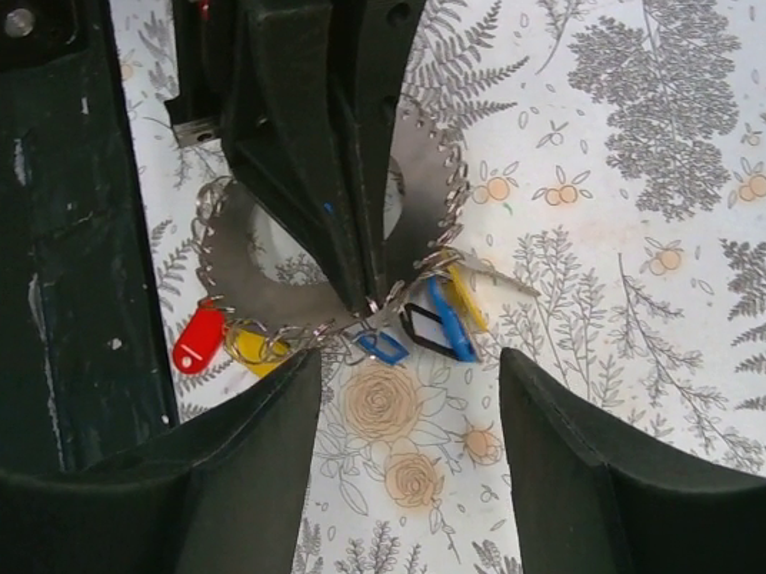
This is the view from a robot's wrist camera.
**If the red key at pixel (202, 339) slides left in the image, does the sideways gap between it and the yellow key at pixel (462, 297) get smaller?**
no

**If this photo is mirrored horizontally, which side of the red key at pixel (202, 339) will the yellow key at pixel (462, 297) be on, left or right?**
left

